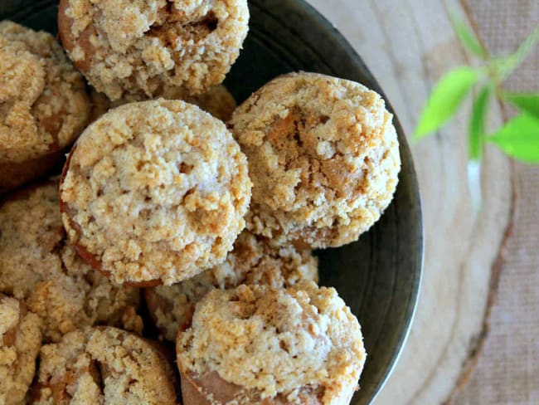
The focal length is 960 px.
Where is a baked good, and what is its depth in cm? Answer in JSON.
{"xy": [154, 192], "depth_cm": 33.1}
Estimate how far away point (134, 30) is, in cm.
34.7
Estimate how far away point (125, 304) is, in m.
0.40
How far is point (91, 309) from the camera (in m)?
0.39
